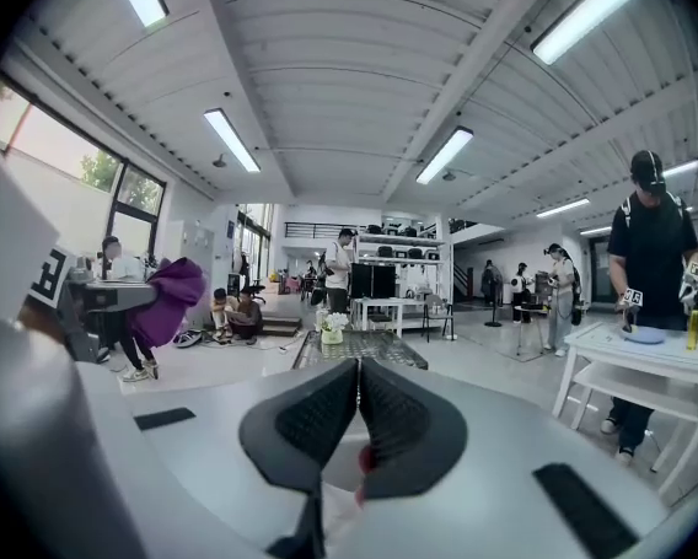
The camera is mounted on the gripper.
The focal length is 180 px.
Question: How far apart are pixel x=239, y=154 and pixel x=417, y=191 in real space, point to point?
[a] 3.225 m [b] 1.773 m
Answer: a

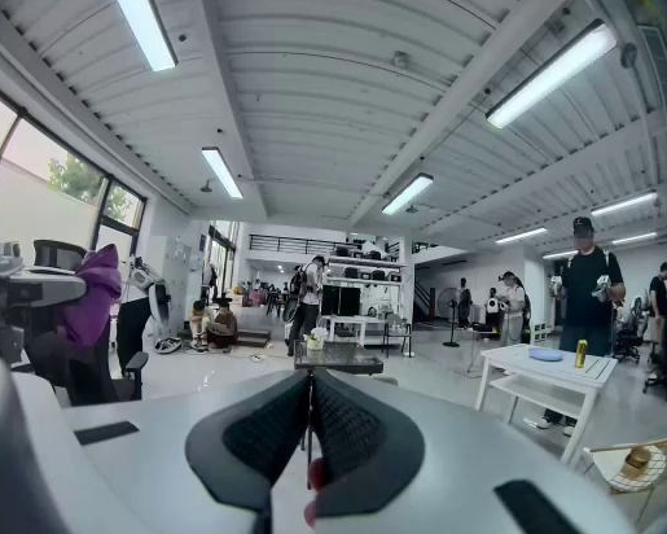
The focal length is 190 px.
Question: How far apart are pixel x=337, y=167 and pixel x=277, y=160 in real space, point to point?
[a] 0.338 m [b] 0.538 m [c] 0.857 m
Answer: c

